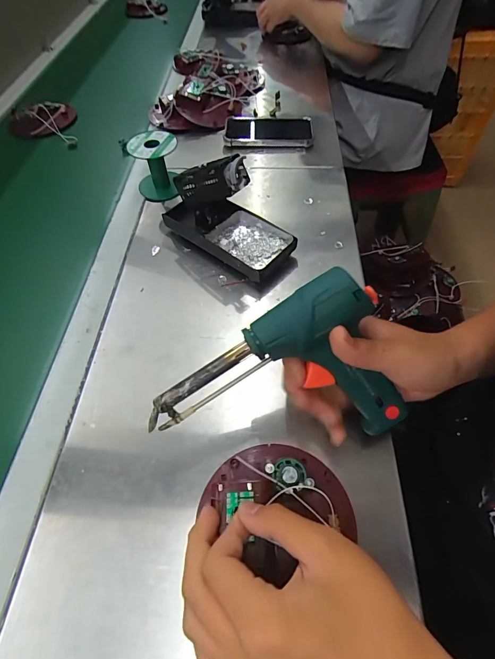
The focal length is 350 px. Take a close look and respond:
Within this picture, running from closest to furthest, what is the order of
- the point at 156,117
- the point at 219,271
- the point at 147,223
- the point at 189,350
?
the point at 189,350, the point at 219,271, the point at 147,223, the point at 156,117

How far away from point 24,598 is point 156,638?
0.103 meters

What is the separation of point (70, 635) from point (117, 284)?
13.00 inches

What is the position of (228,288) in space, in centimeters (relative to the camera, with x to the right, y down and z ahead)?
(-2.3, -4.9, 42.6)

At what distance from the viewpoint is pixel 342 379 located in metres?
0.280

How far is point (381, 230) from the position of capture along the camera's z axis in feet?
5.188

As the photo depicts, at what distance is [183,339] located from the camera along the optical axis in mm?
381

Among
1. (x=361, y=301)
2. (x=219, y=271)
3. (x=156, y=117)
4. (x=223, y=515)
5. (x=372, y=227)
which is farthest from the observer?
(x=372, y=227)

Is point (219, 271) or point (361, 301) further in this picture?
point (219, 271)

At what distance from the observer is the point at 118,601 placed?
0.255 m

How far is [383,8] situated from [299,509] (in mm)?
833

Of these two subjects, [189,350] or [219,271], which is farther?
[219,271]

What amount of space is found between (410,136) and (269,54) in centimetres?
39.3

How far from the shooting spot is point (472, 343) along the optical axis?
0.950 ft

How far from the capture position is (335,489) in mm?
288

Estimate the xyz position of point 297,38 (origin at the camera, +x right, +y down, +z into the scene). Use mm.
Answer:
(118, -692, 839)

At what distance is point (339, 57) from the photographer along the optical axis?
76.7 cm

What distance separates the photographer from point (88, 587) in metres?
0.260

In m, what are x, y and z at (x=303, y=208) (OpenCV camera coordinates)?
(0.079, -0.171, 0.499)

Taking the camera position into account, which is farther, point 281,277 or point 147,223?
point 147,223

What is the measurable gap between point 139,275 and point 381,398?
1.028 ft

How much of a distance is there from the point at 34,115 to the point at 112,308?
492 mm

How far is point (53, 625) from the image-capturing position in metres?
0.247
